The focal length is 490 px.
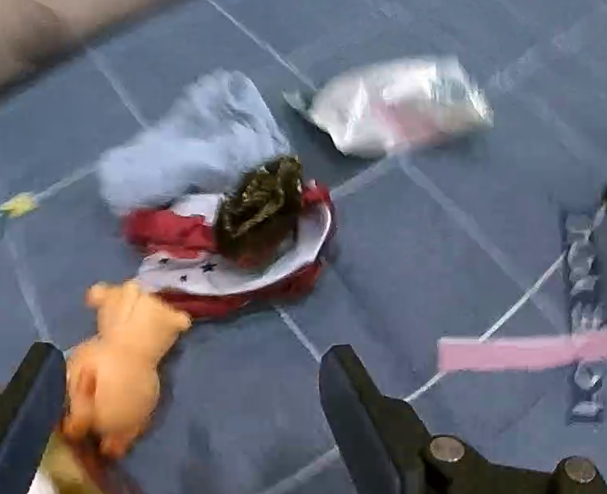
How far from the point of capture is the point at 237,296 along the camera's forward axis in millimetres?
247

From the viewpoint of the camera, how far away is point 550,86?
0.374 m

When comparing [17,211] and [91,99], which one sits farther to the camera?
[91,99]

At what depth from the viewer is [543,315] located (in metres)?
0.263

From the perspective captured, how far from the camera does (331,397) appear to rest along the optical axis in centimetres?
11.1

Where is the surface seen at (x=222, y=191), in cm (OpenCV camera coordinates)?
(-4.8, -3.4, 29.1)

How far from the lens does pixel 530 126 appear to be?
34.7 cm

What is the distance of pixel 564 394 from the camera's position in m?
0.235

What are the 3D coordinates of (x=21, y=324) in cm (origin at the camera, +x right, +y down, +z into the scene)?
(-17.4, 5.1, 26.7)

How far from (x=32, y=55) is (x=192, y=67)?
149mm

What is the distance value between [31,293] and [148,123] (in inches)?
6.43

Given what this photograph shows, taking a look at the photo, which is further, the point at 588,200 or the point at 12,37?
the point at 12,37

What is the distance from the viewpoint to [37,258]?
0.295 m

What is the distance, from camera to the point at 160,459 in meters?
0.225

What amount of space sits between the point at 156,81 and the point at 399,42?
0.727ft

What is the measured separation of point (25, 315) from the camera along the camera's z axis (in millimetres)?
271

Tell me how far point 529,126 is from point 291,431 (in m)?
0.283

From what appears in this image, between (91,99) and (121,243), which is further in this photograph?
(91,99)

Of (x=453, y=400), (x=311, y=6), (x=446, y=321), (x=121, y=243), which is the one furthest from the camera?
(x=311, y=6)

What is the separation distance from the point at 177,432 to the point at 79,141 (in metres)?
0.248

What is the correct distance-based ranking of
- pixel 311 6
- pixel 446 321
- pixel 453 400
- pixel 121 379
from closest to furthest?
pixel 121 379 < pixel 453 400 < pixel 446 321 < pixel 311 6

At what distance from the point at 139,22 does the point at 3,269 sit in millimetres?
285

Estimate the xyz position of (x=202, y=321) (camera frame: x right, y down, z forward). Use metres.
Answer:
(-0.056, 0.042, 0.269)
